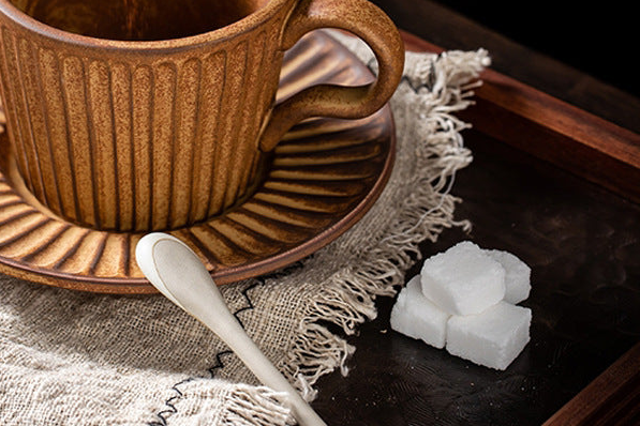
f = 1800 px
How long is it, the white sugar cube at pixel [490, 335], in millimeters? No need to be exact. -> 22 mm
What is the depth value of the white sugar cube at pixel [490, 335], in millimeters? No need to be exact. -> 464 mm
How far does the brown ceramic cup at pixel [184, 57] lie from the point of view of this shot, in millimeters? No need to be exact. -> 454 mm
What is the depth value of the ceramic saucer at pixel [67, 254], in millimeters? No need to be exact. -> 476 mm
